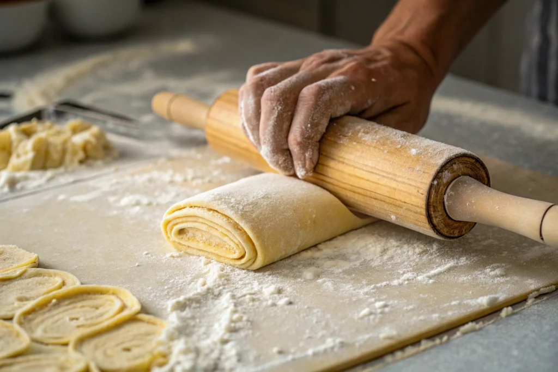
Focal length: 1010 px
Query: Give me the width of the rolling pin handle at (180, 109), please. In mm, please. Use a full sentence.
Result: The real-world width of the rolling pin handle at (180, 109) is close to 25 millimetres.
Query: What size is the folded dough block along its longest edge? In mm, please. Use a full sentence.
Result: The overall length of the folded dough block works out to 147 millimetres.
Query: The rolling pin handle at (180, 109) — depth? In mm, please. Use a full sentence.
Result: Relative to the camera, the rolling pin handle at (180, 109) sits at a depth of 885 millimetres.
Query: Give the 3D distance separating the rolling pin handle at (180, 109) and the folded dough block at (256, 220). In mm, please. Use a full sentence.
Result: Going straight from the rolling pin handle at (180, 109) to the folded dough block at (256, 220) covers 229 millimetres.
